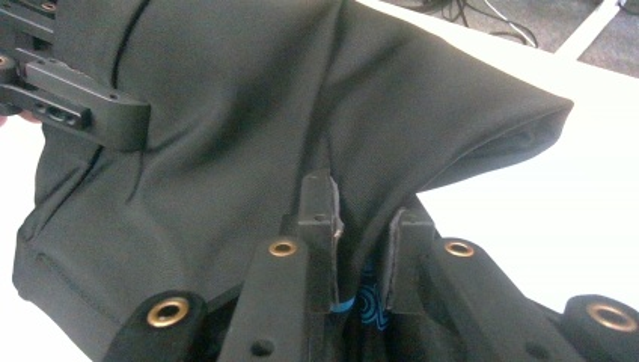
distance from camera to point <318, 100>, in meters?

0.138

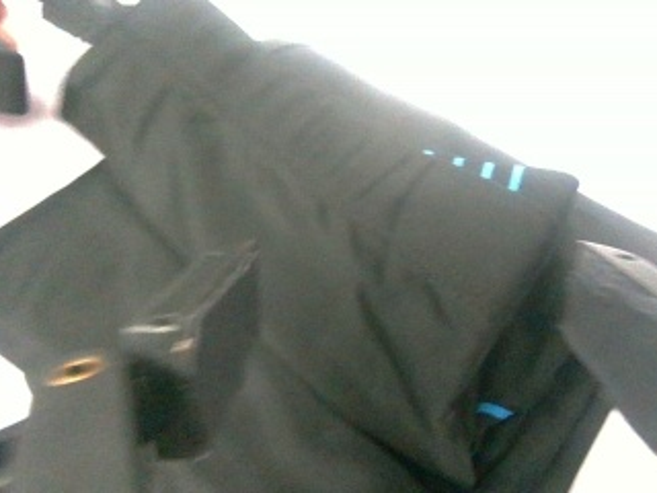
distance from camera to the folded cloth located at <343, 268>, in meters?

0.126

